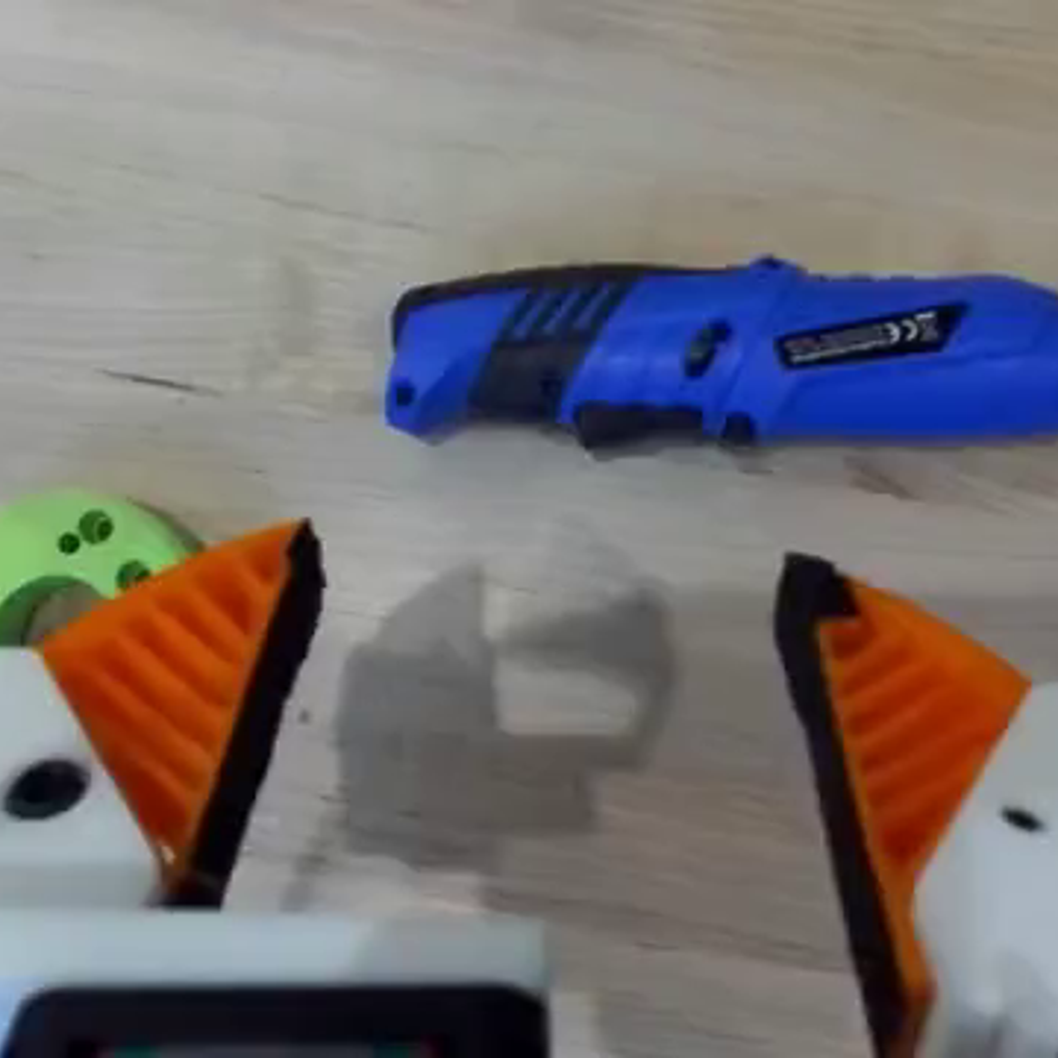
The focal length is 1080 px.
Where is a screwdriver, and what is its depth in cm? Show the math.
Pixel: (753, 354)
Opposite edges: (792, 265), (795, 438)
Apparent size = √((795 − 792)² + (438 − 265)²) = 173 px
Actual size ≈ 4.8 cm
Depth = focal length × actual size / apparent size = 1080 × 4.8 / 173 = 30.0 cm
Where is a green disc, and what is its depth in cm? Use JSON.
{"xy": [66, 539], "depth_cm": 31.1}
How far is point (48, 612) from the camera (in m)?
0.322
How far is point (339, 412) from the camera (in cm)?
33.2
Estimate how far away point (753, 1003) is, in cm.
29.8
